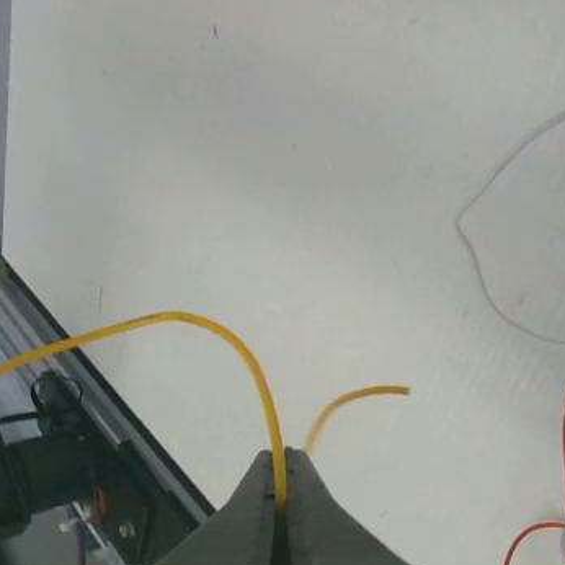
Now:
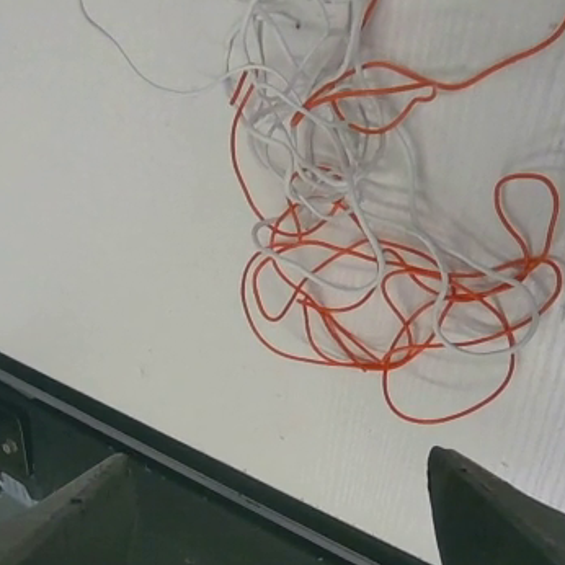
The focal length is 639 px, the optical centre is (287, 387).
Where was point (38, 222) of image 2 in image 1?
[247, 334]
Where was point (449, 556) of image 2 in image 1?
on the gripper
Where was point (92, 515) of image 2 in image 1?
on the gripper
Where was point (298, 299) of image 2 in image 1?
out of view
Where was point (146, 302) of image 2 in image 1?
[348, 485]
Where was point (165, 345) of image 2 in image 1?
hidden
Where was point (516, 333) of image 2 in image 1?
out of view
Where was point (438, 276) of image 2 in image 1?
out of view
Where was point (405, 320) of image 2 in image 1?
out of view
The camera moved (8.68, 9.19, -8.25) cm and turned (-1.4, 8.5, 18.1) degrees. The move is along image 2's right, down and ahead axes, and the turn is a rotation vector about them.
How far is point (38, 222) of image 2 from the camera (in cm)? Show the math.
Same point in image 1: (247, 334)
Lens distortion: small
With the camera's turn undone = (247, 334) rotated by (1.4, -8.5, -18.1) degrees = (134, 348)
Shift in y = 348 − 222 = 126 px
Pixels from centre = 348 − 387 = -39 px
Depth = (focal length × move down − pixels from centre × move ahead) / shift = (639 × 9.19 − (-39) × (-8.25)) / 126 = (5872.41 − 321.75) / 126 = 5550.66 / 126 = 44.1 cm
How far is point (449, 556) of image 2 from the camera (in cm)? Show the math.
Same point in image 1: it moves with the camera, so can't triangulate
Depth by eye ≈ 13.2 cm
